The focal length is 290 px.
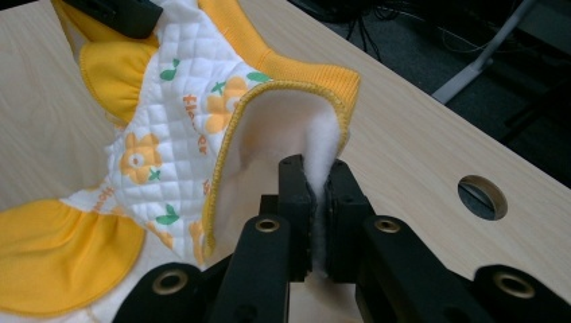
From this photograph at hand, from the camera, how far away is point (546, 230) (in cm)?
27.9

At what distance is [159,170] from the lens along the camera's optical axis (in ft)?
0.53

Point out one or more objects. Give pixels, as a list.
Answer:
- ribbed orange band [296, 66]

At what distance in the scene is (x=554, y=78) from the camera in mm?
1462

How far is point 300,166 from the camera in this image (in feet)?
0.32

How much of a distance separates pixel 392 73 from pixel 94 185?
1.175 feet

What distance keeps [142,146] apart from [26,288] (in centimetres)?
14.3

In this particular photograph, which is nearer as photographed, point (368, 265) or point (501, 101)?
point (368, 265)

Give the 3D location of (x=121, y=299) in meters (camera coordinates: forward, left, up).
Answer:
(0.210, 0.118, -0.100)

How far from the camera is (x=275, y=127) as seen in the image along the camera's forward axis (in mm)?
107

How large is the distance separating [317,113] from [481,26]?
6.119 ft

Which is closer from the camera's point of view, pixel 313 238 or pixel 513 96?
pixel 313 238

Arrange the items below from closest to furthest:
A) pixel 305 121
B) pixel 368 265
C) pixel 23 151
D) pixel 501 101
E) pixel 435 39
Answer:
pixel 368 265
pixel 305 121
pixel 23 151
pixel 501 101
pixel 435 39

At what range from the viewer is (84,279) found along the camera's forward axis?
20.9 cm

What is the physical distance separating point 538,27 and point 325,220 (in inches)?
63.20

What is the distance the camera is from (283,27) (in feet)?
1.33

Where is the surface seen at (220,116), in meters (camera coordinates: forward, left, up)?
(0.121, 0.027, 0.018)

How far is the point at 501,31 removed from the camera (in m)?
1.24
